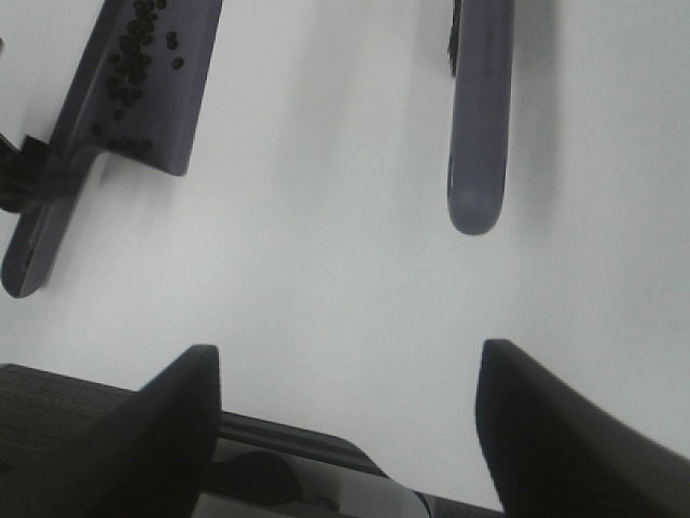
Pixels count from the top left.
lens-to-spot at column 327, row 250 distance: 0.41 m
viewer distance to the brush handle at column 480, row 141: 0.27 m
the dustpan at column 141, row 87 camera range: 0.46 m
